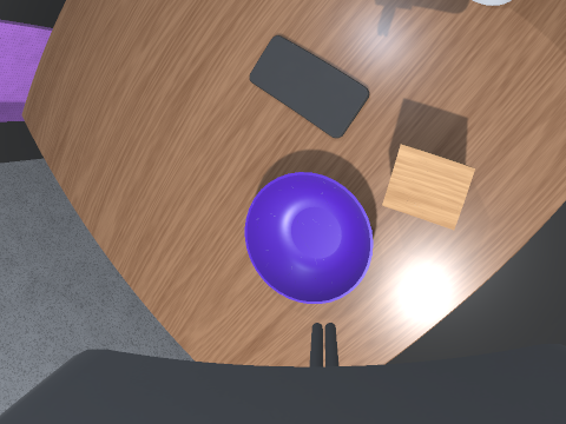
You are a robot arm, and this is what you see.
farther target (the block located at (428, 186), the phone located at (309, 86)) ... The phone
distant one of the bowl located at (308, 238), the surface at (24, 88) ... The surface at (24, 88)
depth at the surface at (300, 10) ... 389 mm
